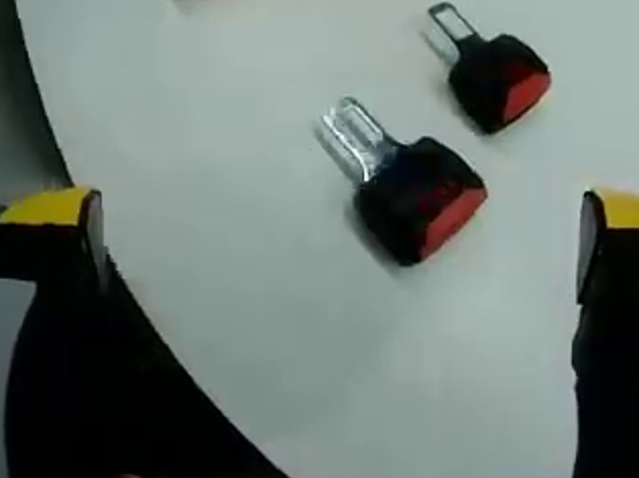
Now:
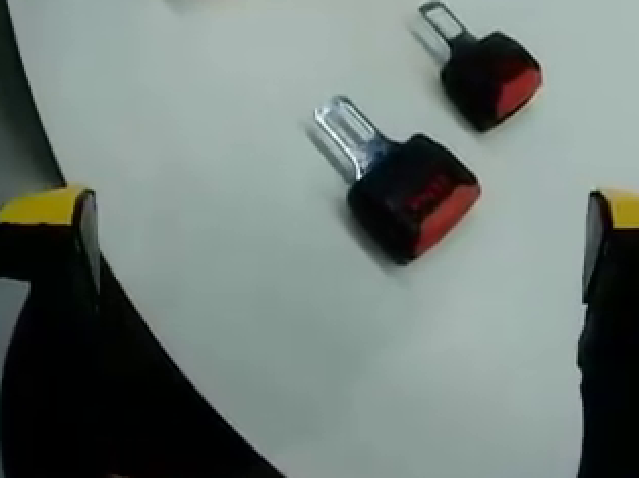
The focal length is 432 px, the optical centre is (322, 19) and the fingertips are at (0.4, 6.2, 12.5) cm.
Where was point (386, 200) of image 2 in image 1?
[393, 203]
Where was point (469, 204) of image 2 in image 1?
[475, 207]
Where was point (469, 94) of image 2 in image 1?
[476, 97]
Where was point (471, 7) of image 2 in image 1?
[479, 7]
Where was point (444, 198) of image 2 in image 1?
[451, 201]
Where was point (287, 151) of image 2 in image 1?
[296, 153]
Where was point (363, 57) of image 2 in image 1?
[370, 60]
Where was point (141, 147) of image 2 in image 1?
[147, 148]
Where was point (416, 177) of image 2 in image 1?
[424, 181]
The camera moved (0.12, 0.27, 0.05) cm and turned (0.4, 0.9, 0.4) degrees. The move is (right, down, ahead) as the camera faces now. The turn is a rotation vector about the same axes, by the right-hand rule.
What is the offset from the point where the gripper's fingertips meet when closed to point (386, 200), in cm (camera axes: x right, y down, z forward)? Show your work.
Same point in image 1: (393, 203)
Lens distortion: too large to triangulate
Estimated depth ≈ 17.9 cm
Right of the camera ≈ 2.8 cm
Down from the camera ≈ 8.1 cm
From the fingertips = (right, down, depth) − fingertips = (2.8, 8.1, 17.9) − (0.4, 6.2, 12.5) = (2.4, 1.9, 5.4) cm
Between the fingers? no
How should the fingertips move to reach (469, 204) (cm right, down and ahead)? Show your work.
Same point in image 1: (475, 207)
Lens distortion: too large to triangulate
Estimated depth ≈ 18.7 cm
Right of the camera ≈ 7.1 cm
Down from the camera ≈ 9.0 cm
From the fingertips = (right, down, depth) − fingertips = (7.1, 9.0, 18.7) − (0.4, 6.2, 12.5) = (6.7, 2.8, 6.2) cm
Between the fingers? no
